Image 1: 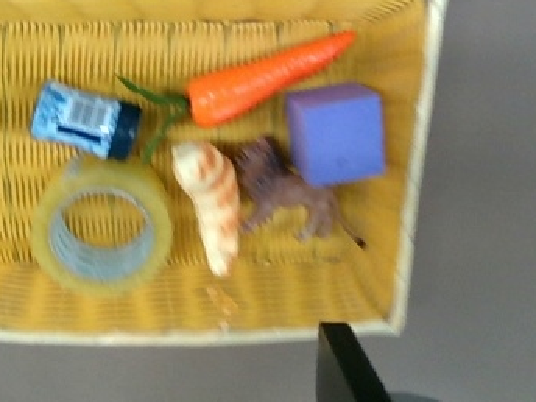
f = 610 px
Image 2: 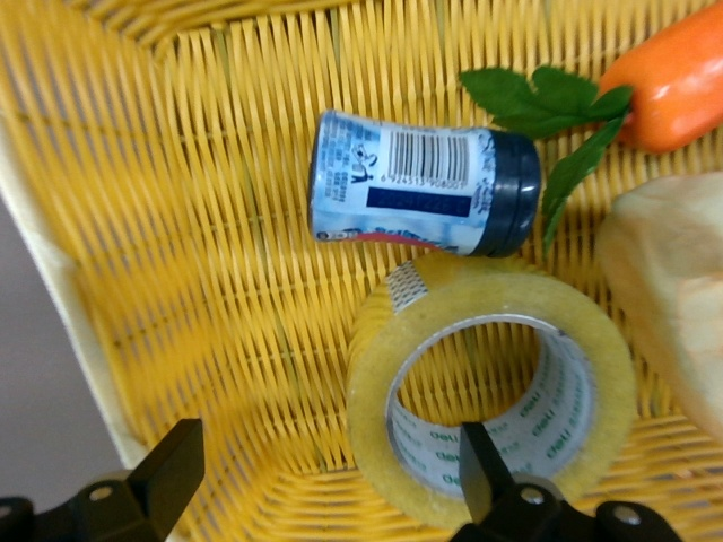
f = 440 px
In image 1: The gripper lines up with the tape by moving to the left.
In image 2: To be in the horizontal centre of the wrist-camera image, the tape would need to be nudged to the left.
